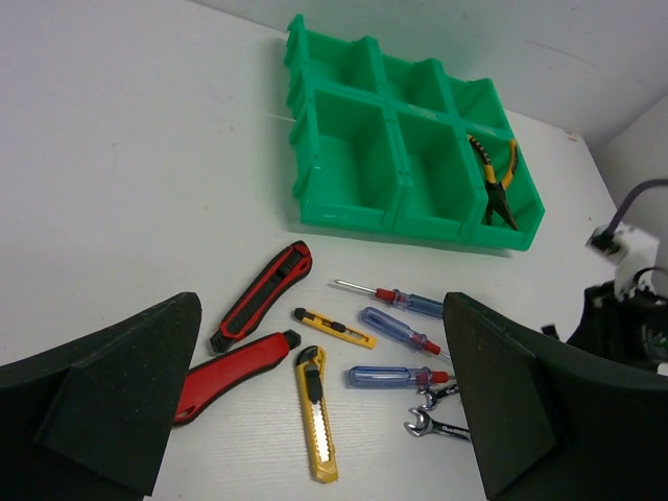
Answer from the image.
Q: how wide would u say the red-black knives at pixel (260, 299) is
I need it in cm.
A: Around 3.0 centimetres, I'd say.
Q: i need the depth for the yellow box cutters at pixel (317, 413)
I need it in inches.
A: About 15.5 inches.
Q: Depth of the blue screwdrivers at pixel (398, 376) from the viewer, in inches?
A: Depth: 17.3 inches.
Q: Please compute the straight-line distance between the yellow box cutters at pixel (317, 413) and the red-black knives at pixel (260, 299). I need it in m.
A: The distance is about 0.126 metres.
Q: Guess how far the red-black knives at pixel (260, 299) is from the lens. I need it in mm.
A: 417 millimetres or so.
